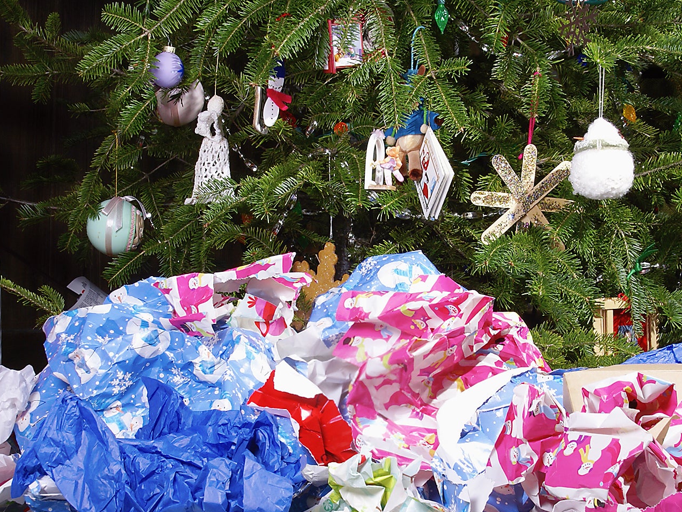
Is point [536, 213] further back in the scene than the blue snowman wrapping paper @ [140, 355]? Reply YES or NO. YES
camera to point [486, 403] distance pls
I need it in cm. 155
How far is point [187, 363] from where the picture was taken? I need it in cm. 166
